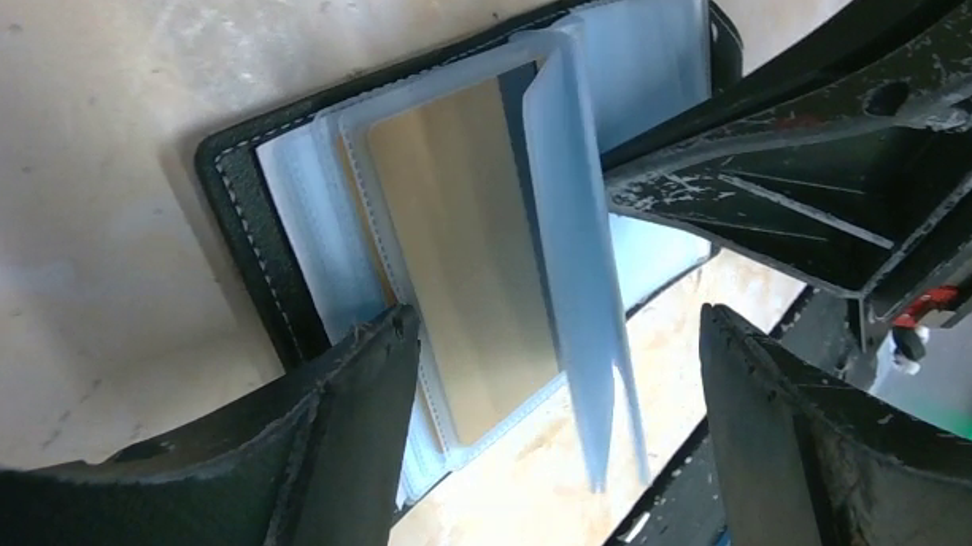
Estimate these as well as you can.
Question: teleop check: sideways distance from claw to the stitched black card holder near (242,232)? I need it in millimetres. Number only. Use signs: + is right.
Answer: -60

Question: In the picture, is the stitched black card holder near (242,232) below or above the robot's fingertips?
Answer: above

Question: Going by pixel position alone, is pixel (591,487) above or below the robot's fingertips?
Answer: below

